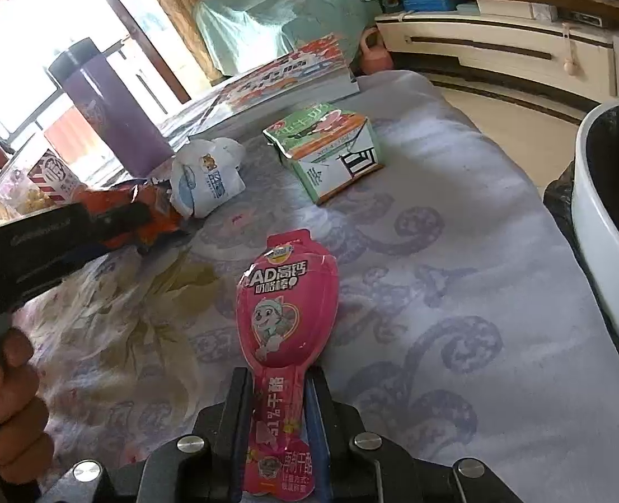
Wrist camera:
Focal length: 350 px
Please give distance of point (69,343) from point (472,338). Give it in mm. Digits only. 248
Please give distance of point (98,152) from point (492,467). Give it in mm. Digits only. 3299
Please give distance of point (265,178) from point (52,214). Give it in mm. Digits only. 130
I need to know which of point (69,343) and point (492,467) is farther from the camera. point (69,343)
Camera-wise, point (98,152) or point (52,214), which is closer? point (52,214)
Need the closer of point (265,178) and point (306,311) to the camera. point (306,311)
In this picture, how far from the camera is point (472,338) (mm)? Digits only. 94
